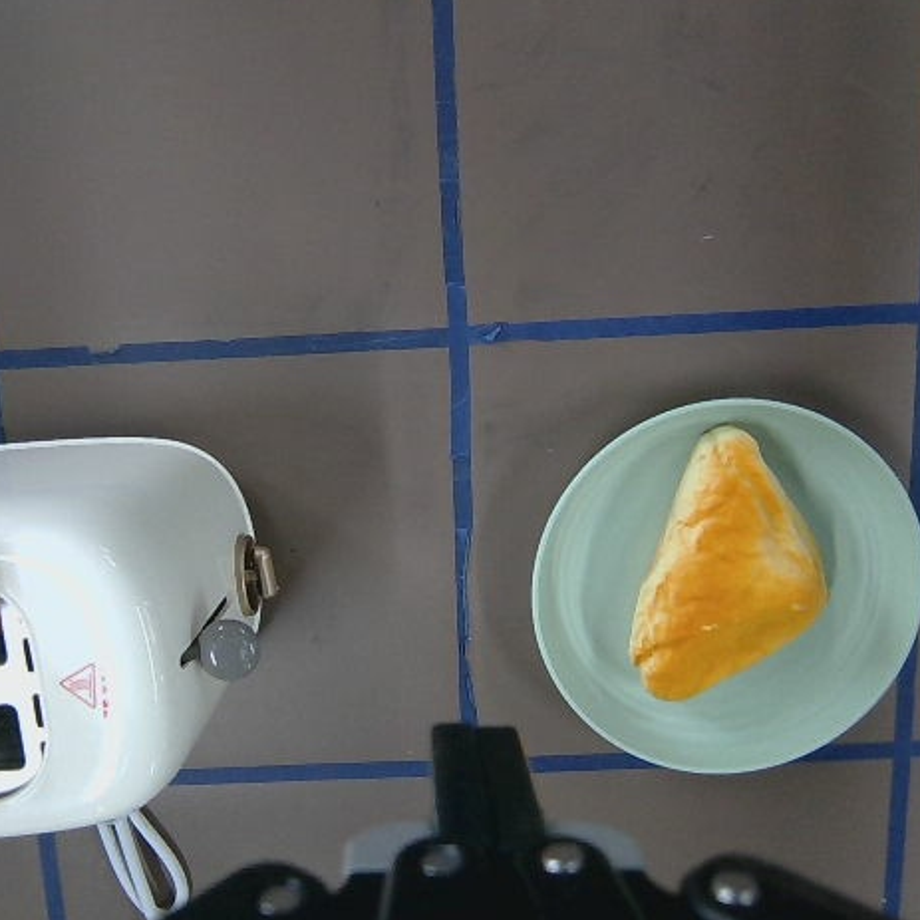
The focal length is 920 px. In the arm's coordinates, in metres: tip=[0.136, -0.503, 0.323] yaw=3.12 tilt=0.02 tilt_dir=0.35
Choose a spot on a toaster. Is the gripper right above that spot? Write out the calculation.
Toaster: pixel (112, 549)
Going straight down, the gripper lands at: (443, 484)
Error right in the picture ≈ -0.123 m
Error up in the picture ≈ 0.003 m
Picture right, in the arm's axes = (cos(yaw), sin(yaw)) = (cos(3.12), sin(3.12)) = (-1.000, 0.022)
Picture up, in the arm's axes = (-sin(yaw), cos(yaw)) = (-0.022, -1.000)
Move = error right · picture right + error up · picture up = -0.123 · (-1.000, 0.022) + 0.003 · (-0.022, -1.000) = (0.123, -0.006) m
Goal = tip + move = (0.136, -0.503) + (0.123, -0.006) = (0.259, -0.509) m
Distance to move = √(0.123² + (-0.006)²) = 0.123 m
Lined up (within 0.02 m)? 0.123 ≥ 0.02, so no
